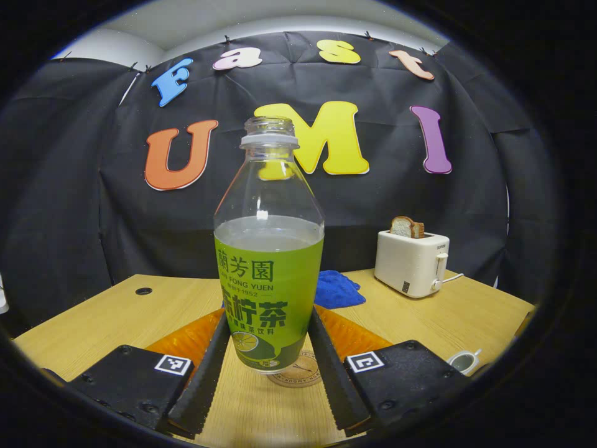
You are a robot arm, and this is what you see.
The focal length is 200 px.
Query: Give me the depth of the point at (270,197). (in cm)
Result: 8.9 cm, roughly.
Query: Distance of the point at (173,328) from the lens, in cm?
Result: 26.6 cm or so.
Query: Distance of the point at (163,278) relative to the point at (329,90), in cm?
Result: ~93.2 cm
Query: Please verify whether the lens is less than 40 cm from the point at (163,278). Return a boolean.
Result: False
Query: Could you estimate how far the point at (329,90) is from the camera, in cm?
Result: Roughly 55.1 cm from the viewpoint.
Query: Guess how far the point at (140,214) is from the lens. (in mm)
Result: Estimated at 526 mm.
